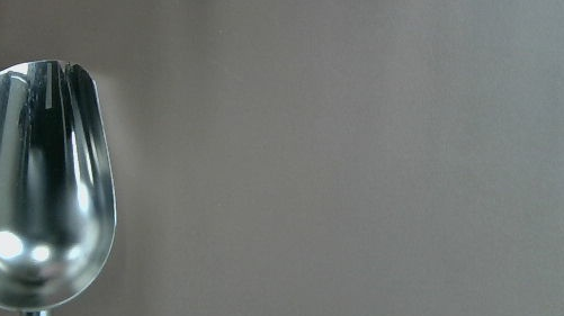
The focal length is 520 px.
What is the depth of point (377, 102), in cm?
34.2
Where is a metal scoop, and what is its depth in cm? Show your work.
Location: (34, 207)
Endpoints: (15, 309), (65, 63)
Size in the image = √((65 − 15)² + (309 − 63)²) = 251 px
Physical size ≈ 14.9 cm
Distance from the camera = focal length × physical size / size in the image = 520 × 14.9 / 251 = 30.9 cm
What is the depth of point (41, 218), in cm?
31.9
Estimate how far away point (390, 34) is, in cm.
34.0
